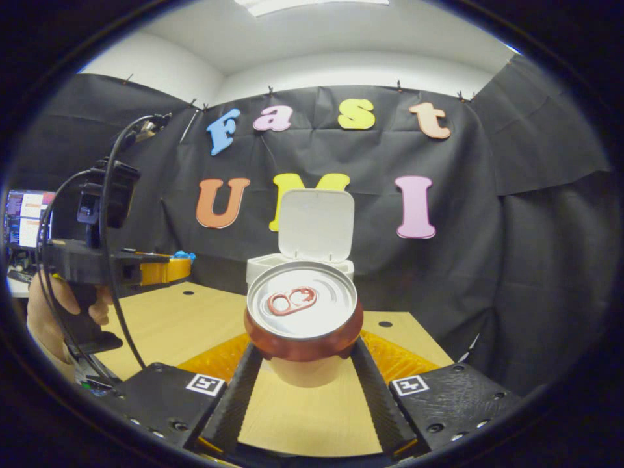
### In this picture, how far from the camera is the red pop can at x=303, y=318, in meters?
~0.097 m.

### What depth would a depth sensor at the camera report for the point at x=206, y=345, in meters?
~0.436 m.

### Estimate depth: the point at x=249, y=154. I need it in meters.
~0.991 m.

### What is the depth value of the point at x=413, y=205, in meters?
~0.782 m.

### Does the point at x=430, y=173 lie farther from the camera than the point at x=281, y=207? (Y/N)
Y.

